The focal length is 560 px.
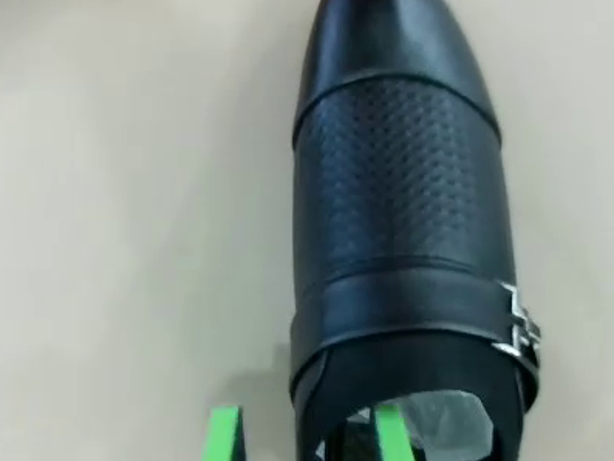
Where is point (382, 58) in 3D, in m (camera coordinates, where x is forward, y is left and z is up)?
(0.201, -0.028, 0.064)

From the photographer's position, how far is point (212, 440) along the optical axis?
0.406 feet

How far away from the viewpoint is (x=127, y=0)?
25.2 centimetres

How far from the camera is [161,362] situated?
24.6 cm

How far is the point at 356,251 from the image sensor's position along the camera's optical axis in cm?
17.5

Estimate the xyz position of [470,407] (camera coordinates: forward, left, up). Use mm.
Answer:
(148, -46, -49)

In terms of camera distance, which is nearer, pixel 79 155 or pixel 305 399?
pixel 305 399

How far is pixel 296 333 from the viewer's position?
0.175 metres

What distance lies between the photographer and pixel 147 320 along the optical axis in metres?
0.247

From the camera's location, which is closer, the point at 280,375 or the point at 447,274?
the point at 447,274

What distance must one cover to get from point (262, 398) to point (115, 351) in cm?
7.2

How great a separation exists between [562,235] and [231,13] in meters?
0.183

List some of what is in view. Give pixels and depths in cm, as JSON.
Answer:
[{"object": "shoe", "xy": [401, 206], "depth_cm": 17.7}, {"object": "white paper", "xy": [446, 424], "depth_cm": 15.2}]

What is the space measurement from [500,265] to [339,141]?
69 millimetres

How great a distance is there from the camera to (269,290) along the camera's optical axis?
0.245 m

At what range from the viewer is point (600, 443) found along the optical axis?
0.771ft

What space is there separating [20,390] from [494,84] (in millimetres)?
271

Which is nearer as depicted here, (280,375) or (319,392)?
(319,392)
